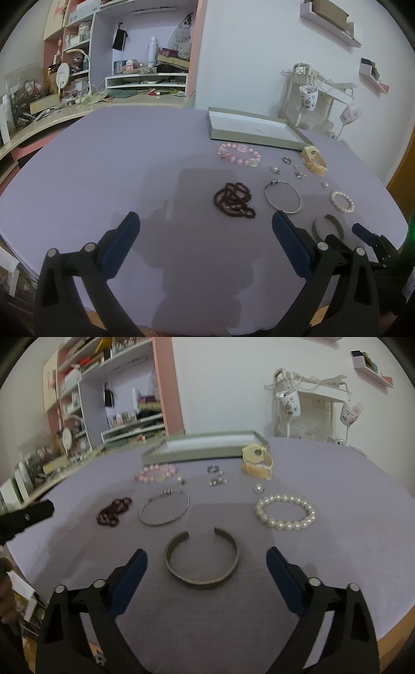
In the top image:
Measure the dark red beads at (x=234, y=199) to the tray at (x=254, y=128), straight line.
Around 0.311 m, point to point.
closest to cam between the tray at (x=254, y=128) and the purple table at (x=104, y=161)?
That would be the purple table.
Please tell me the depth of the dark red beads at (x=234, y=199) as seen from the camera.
It's roughly 0.218 m from the lens.
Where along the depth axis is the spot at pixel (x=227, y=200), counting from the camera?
Roughly 0.215 m from the viewpoint.
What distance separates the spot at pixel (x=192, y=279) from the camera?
That's 0.129 m.
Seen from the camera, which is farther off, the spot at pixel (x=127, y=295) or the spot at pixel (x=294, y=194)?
Probably the spot at pixel (x=294, y=194).
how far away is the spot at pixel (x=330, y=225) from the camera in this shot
Somewhere near 0.191 m.
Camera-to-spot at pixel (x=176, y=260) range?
0.142 m.
